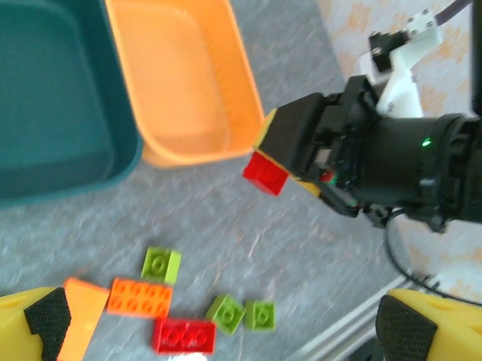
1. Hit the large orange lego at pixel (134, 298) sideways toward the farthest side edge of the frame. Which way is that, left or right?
right
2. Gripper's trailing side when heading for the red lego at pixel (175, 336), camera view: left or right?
right
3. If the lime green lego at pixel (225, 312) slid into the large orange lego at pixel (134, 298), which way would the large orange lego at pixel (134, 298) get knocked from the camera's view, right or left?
left
